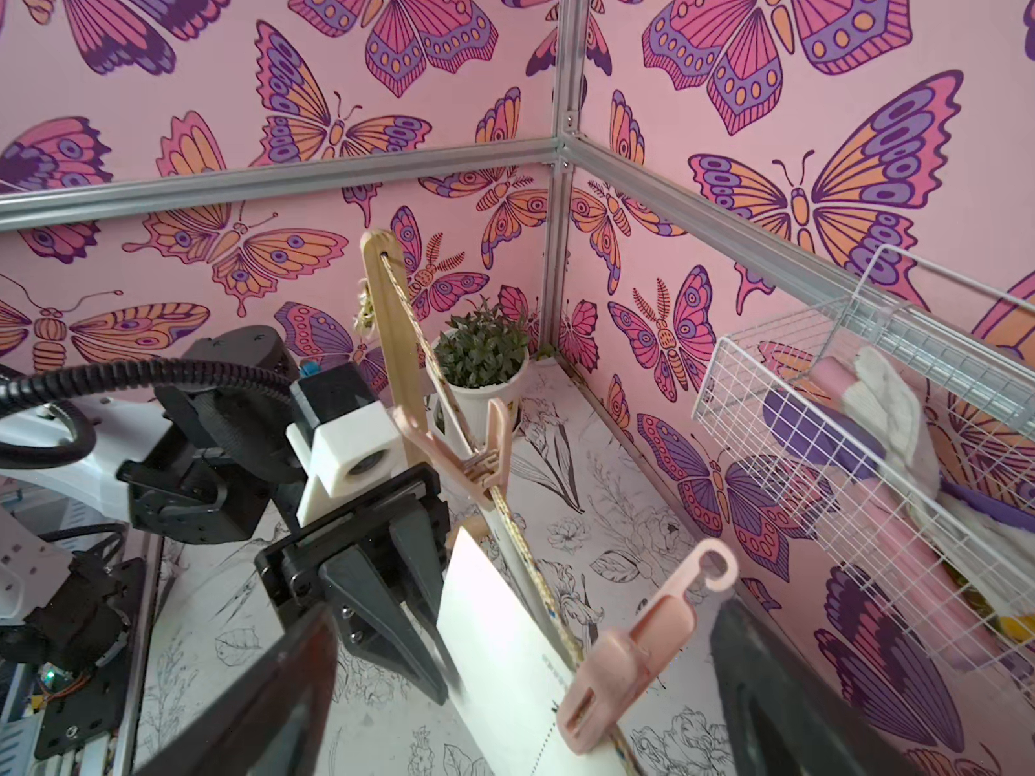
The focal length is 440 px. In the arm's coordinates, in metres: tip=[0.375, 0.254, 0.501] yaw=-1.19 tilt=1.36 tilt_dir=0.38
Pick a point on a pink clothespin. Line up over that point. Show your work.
Pink clothespin: at (627, 658)
Going straight down, the gripper lands at: (519, 749)
Offset right in the image ≈ 0.026 m
Offset up in the image ≈ 0.004 m
Image right, in the arm's axes = (cos(yaw), sin(yaw)) = (cos(-1.19), sin(-1.19)) = (0.372, -0.928)
Image up, in the arm's axes = (-sin(yaw), cos(yaw)) = (0.928, 0.372)
Move = offset right × image right + offset up × image up = 0.026 × (0.372, -0.928) + 0.004 × (0.928, 0.372) = (0.013, -0.023) m
Target = tip + move = (0.375, 0.254) + (0.013, -0.023) = (0.388, 0.231) m
Length of the move = √(0.013² + (-0.023)²) = 0.026 m
Lined up before the move (within 0.02 m)? 0.026 ≥ 0.02, so no
